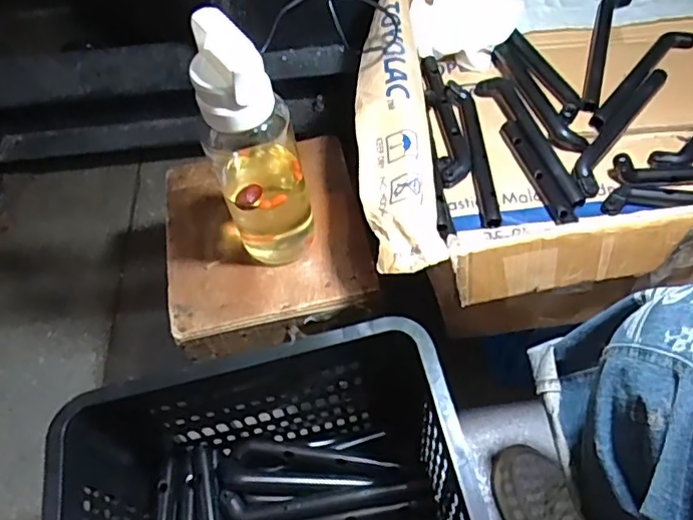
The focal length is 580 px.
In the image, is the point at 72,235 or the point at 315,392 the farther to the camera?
the point at 72,235

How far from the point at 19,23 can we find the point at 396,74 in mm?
1167

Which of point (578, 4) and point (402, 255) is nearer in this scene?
point (402, 255)

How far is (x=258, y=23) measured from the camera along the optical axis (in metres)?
0.914

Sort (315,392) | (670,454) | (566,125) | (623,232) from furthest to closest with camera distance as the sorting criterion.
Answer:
1. (566,125)
2. (315,392)
3. (623,232)
4. (670,454)

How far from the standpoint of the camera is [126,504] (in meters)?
0.637

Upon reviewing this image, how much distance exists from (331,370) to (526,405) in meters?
0.346

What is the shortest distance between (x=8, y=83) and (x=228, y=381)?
703 millimetres

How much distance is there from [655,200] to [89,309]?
2.844ft

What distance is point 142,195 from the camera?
108.9 centimetres

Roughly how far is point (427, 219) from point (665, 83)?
0.479m

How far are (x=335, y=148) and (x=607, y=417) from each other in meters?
0.498

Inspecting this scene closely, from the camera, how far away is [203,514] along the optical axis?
2.133 ft

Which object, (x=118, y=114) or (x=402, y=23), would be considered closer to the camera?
(x=402, y=23)

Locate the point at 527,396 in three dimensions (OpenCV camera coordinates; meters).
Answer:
(0.258, 0.195, 0.807)

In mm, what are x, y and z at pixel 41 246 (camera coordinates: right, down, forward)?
(-537, -23, 1050)

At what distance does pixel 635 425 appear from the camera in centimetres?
41.3

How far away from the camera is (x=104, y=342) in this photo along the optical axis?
0.941 meters

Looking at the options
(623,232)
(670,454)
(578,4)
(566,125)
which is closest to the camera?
(670,454)

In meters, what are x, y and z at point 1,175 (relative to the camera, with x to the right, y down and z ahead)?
(-0.628, -0.153, 1.092)

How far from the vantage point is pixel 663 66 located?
0.807m

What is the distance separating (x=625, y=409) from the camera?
0.419m

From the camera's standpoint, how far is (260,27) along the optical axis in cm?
92.0
